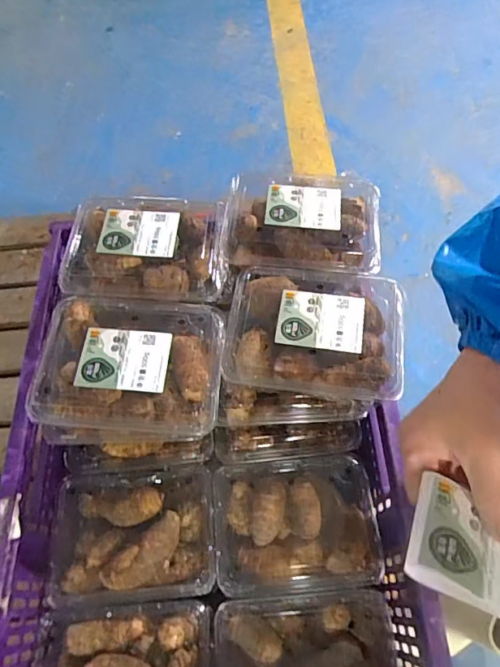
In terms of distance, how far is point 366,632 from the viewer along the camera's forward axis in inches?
19.07

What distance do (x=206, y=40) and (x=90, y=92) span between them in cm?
40.9

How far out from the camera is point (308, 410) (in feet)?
1.649

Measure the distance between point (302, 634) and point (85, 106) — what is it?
1.464 meters

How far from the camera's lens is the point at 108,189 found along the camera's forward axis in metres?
1.343

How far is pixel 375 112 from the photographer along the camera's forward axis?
1.479 metres

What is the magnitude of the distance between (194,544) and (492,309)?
15.82 inches

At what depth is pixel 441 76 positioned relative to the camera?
62.08 inches

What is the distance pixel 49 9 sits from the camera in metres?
1.522

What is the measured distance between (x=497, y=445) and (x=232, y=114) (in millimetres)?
1371

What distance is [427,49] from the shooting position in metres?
1.629

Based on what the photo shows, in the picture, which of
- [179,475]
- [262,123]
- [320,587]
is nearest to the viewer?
[320,587]

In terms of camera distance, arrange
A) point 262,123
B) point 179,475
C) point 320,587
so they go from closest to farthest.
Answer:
point 320,587, point 179,475, point 262,123

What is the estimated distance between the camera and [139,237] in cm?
49.9

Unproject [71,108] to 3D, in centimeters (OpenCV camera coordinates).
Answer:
(-53.1, -66.9, 142.6)

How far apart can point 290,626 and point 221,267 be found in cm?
37.7

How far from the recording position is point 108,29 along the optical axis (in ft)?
5.013

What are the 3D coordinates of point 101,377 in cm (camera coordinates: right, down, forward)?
(-13.3, 4.0, 42.9)

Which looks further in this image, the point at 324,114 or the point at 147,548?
the point at 324,114

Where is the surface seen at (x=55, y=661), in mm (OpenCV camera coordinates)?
(-199, 337, 492)

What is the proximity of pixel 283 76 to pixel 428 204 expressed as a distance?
2.072ft

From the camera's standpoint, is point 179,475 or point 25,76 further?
point 25,76
